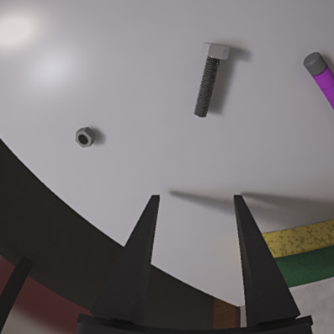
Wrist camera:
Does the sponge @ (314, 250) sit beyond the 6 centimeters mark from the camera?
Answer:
yes
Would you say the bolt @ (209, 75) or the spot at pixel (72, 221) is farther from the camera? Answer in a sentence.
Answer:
Depth comparison of the bolt @ (209, 75) and the spot at pixel (72, 221): the farther is the spot at pixel (72, 221).
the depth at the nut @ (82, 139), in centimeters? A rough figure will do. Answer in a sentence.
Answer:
The distance from the camera to the nut @ (82, 139) is 15 centimeters.
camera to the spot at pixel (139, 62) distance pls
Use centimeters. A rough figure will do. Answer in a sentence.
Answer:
The spot at pixel (139, 62) is at a depth of 11 centimeters.
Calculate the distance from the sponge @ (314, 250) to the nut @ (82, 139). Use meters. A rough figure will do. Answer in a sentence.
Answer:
The Euclidean distance from the sponge @ (314, 250) to the nut @ (82, 139) measures 0.21 meters.
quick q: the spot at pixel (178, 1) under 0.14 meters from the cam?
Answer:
yes
